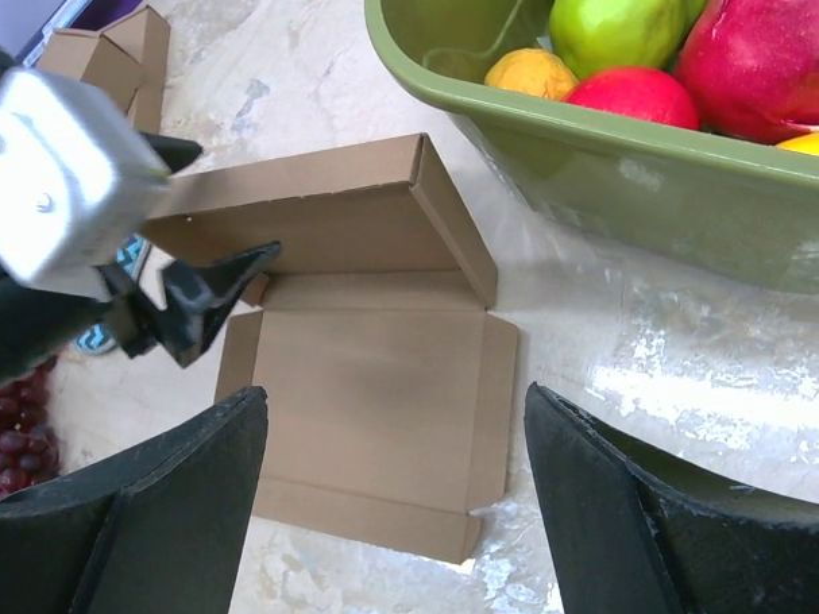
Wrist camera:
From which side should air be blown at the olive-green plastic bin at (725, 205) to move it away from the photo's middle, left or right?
left
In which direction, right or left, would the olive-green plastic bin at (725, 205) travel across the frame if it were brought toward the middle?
left
